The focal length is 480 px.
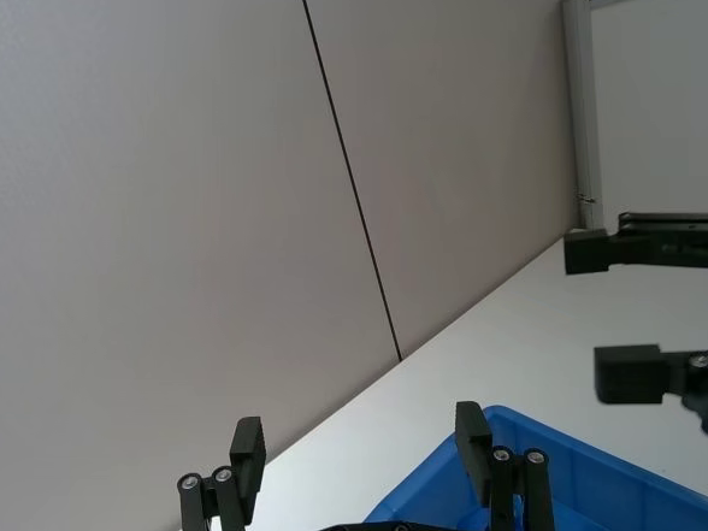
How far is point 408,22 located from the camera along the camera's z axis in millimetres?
522

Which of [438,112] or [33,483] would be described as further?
[438,112]

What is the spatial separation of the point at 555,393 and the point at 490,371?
7.4 cm

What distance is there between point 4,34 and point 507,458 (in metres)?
0.385

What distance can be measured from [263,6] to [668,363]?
418mm

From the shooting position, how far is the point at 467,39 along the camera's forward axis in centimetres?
58.1

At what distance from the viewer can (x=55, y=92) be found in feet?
1.077

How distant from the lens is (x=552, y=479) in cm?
35.8

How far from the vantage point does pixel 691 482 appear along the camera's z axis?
35.8 cm

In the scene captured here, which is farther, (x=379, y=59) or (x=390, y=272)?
(x=390, y=272)

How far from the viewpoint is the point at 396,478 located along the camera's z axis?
42.7 cm

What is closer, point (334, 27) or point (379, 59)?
point (334, 27)

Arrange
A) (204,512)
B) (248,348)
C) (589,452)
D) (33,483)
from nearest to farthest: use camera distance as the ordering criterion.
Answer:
(204,512), (589,452), (33,483), (248,348)

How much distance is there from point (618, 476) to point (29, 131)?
17.99 inches

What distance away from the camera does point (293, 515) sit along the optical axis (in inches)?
16.30

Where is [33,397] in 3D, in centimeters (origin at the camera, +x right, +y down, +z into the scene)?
(-23.8, 9.9, 34.4)

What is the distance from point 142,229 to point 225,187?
0.081 metres

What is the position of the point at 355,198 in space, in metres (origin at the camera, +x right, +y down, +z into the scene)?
(0.002, -0.073, 0.518)

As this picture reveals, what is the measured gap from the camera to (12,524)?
34.6 cm

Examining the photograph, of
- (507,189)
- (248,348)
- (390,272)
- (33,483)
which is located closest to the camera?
(33,483)

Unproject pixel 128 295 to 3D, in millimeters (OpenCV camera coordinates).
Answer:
(-182, 24, 378)

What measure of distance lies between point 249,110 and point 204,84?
4.5cm

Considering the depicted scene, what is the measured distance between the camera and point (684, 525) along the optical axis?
282 millimetres
